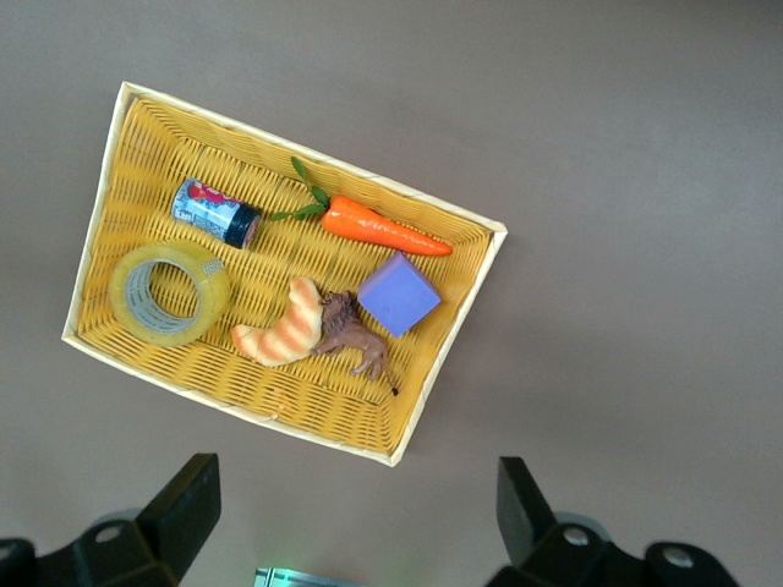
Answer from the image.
Query: If the croissant is handed over to where the tape sits, which way does it travel in the image, right or left?
A) left B) right
Result: A
Query: If the left arm grips the tape across its width and the right arm grips the yellow basket seen at (166, 141) the same way, which arm's gripper is open wider, left arm or right arm?
A) right arm B) left arm
Result: A
Query: In a smallest-to-largest lineup, would putting the yellow basket seen at (166, 141) before the tape be a mistake?
A) no B) yes
Result: B
Query: Which way does the croissant slide in the picture if it's pulled toward the tape, left or right?
A) left B) right
Result: A
